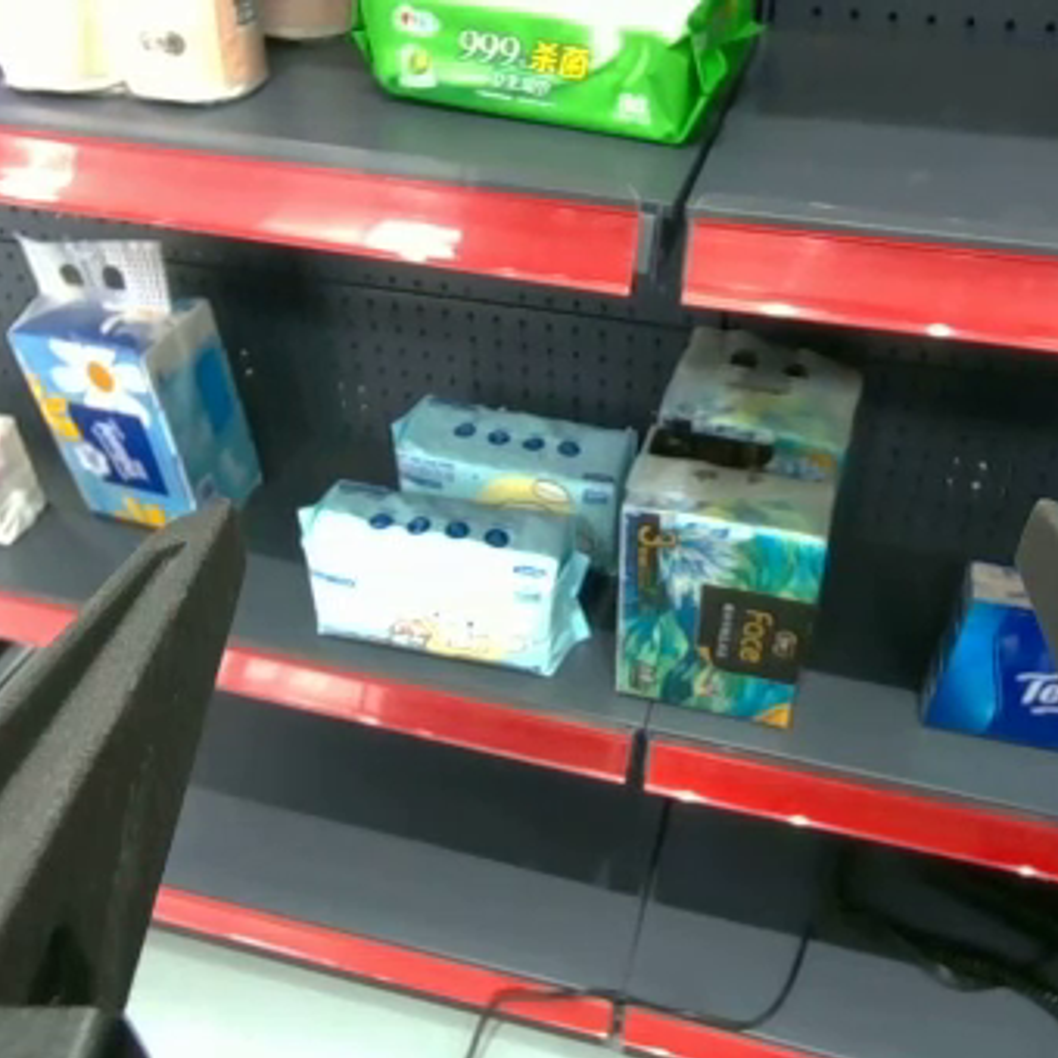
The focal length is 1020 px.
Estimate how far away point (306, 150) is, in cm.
50.2
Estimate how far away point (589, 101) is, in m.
0.526
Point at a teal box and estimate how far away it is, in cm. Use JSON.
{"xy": [122, 368], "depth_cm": 76.4}
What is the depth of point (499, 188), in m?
0.483
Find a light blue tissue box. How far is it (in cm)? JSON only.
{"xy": [443, 574], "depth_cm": 72.8}
